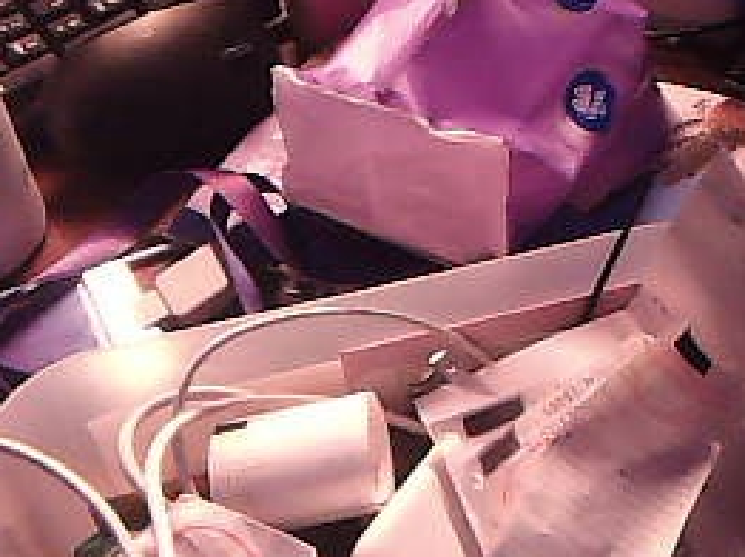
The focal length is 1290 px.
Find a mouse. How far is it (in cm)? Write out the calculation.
Pixel: (154, 95)
Endpoints: (47, 132), (273, 57)
Size in the image = √((273 − 47)² + (132 − 57)²) = 238 px
Real size ≈ 9.6 cm
Distance = focal length × real size / size in the image = 1290 × 9.6 / 238 = 52.0 cm
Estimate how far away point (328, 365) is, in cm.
38.4
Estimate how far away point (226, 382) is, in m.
0.374
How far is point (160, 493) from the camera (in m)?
0.341
